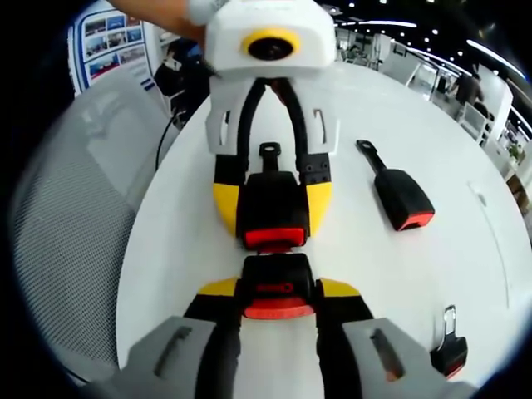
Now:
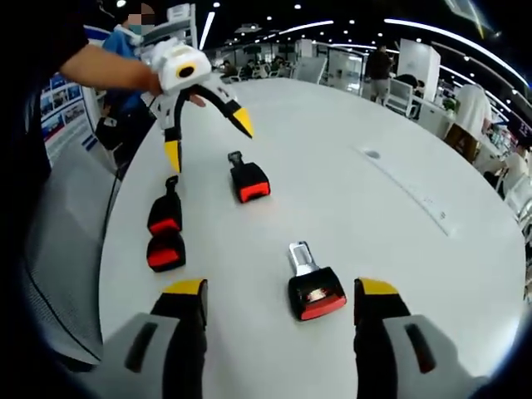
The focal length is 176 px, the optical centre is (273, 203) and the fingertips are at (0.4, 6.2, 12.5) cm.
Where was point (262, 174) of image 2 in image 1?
[425, 200]
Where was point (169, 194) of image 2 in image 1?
[268, 172]
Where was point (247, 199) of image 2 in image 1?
[404, 227]
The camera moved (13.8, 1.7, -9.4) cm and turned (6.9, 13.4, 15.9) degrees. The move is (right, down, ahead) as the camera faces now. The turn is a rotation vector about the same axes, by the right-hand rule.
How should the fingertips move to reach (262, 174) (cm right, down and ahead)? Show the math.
Match in image 1: (425, 200)
Lens distortion: too large to triangulate
Estimated depth ≈ 26.1 cm
Right of the camera = (x − centre x) × depth / focal length = (262 − 273) × 26.1 / 176 = -1.6 cm
Down from the camera = (y − centre y) × depth / focal length = (174 − 203) × 26.1 / 176 = -4.3 cm
Offset = (right, down, depth) − fingertips = (-1.6, -4.3, 26.1) − (0.4, 6.2, 12.5) = (-2.0, -10.5, 13.6) cm
Is that point where the fingertips would close? no
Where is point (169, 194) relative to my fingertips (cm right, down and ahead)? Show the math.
Match in image 1: (268, 172)
Lens distortion: too large to triangulate
Estimated depth ≈ 28.2 cm
Right of the camera ≈ -19.1 cm
Down from the camera ≈ -1.8 cm
Offset = (right, down, depth) − fingertips = (-19.1, -1.8, 28.2) − (0.4, 6.2, 12.5) = (-19.5, -8.0, 15.7) cm
Is that point where the fingertips would close? no
